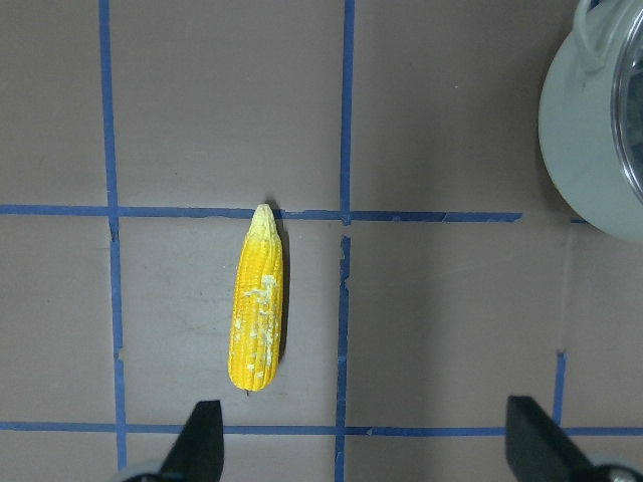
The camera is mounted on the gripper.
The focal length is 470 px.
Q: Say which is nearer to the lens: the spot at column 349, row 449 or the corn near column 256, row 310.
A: The corn near column 256, row 310.
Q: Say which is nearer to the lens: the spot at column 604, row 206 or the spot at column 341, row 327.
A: The spot at column 604, row 206.
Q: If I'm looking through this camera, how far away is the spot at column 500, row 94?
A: About 46.8 centimeters.
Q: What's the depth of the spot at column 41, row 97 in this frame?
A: About 46.1 centimeters.
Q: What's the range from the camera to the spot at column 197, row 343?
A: About 49.9 centimeters.
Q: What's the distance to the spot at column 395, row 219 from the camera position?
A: About 48.3 centimeters.
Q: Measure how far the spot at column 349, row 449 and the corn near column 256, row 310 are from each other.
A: About 20.2 centimeters.
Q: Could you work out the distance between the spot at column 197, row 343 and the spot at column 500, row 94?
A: About 40.6 centimeters.
